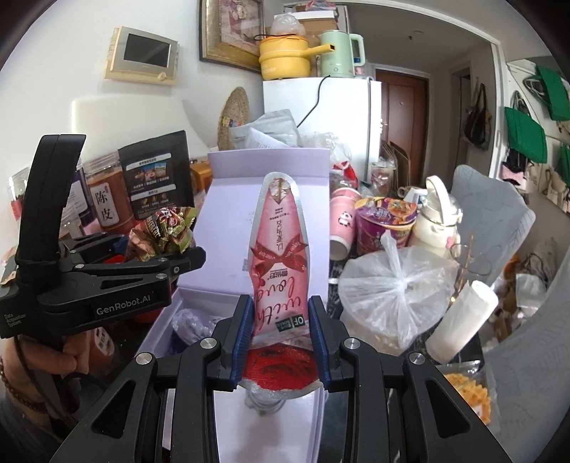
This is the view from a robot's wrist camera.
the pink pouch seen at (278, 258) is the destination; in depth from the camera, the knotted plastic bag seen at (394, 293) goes closer
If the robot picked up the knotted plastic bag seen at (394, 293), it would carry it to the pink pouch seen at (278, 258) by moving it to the left in the frame.
